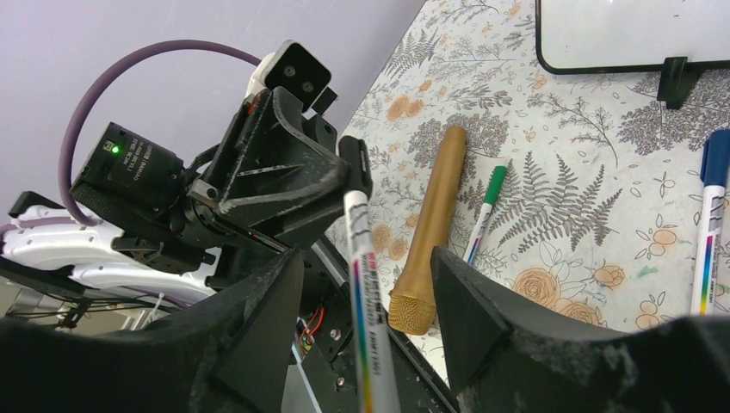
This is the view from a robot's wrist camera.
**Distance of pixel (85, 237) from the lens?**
About 368 mm.

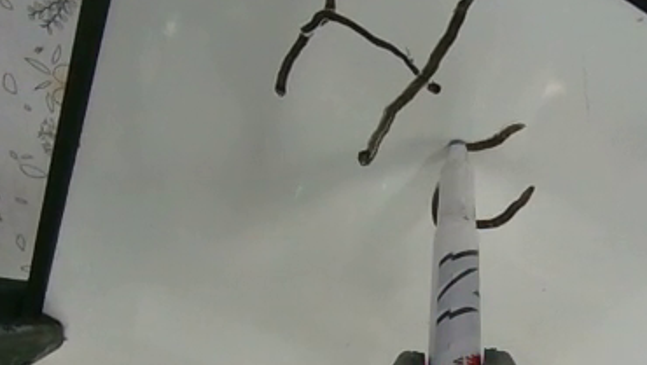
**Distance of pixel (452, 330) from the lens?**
About 124 mm.

